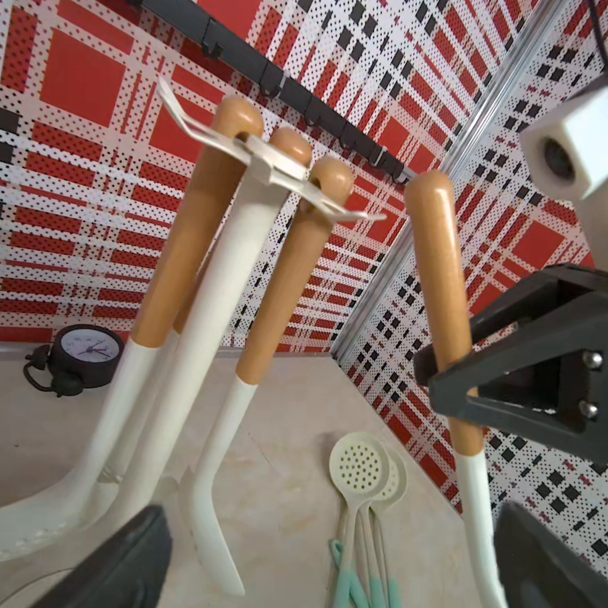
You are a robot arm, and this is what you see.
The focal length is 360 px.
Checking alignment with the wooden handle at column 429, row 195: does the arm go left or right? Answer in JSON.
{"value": "right"}
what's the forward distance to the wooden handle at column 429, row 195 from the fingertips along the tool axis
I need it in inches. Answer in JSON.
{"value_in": 3.0}
